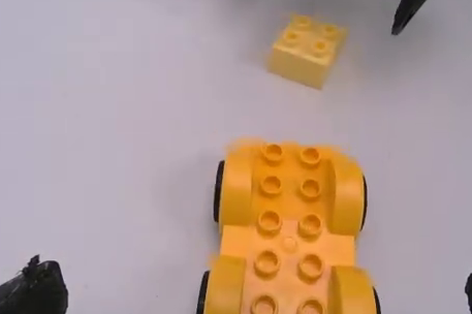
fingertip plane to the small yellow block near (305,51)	150mm
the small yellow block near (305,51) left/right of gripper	Right
